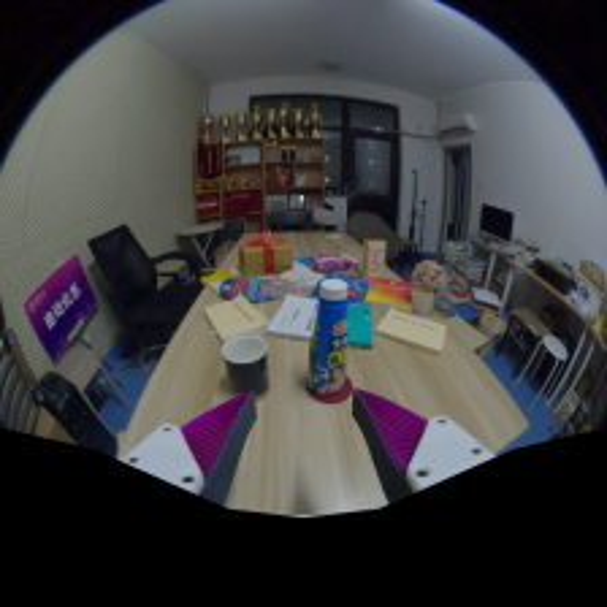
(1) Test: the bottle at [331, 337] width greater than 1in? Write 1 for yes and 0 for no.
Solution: 1
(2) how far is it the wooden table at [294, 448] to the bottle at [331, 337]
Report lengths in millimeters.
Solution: Roughly 190mm.
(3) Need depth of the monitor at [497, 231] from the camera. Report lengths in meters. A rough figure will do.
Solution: I'd estimate 1.95m.
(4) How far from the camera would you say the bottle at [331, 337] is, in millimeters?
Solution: Looks like 365mm.
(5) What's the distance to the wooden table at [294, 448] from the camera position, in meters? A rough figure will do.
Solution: Approximately 0.32m.
